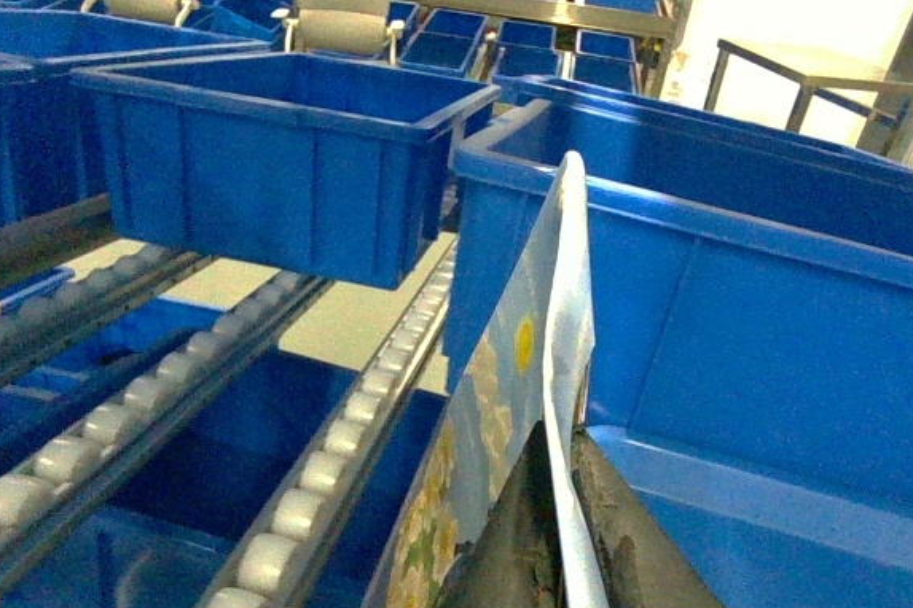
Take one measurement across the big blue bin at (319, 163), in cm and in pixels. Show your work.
Physical span ≈ 32.5 cm
Opposite edges: (101, 123), (442, 187)
Span in the image = sqrt((442 - 101)^2 + (187 - 123)^2) = 347 px
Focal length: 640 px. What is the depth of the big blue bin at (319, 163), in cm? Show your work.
Depth = focal length * physical span / span in the image = 640 * 32.5 / 347 = 59.9 cm
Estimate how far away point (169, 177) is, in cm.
61.6
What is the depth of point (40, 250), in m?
0.597
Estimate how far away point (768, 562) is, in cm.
37.5
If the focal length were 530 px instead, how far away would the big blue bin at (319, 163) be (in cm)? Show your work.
Depth = focal length * physical span / span in the image = 530 * 32.5 / 347 = 49.6 cm
